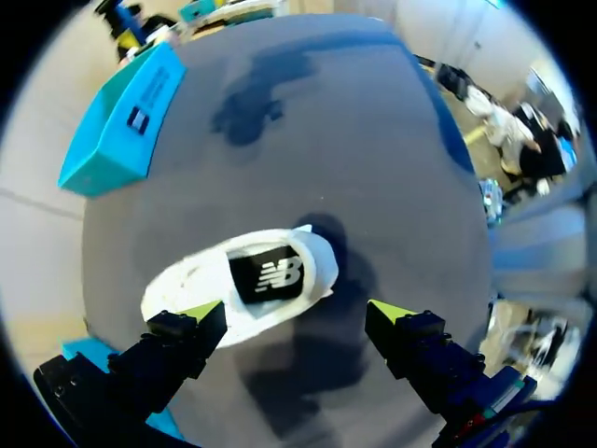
Is pixel (280, 381) in front of pixel (419, 163), as seen from the camera? Write 1 for yes and 0 for no. 1
Say the depth of the table at pixel (374, 187). [centimetres] 26.3
For this image, determine the depth of pixel (452, 134). [centimetres] 26.5
What's the distance to pixel (253, 95) from the camera position in centimetres? 31.2
Is pixel (289, 262) nearer than 28 cm to the camera or not? Write 1 for yes and 0 for no. 1
From where the camera is, is pixel (131, 217) the more distant one compared to pixel (384, 294)? Write 1 for yes and 0 for no. 1
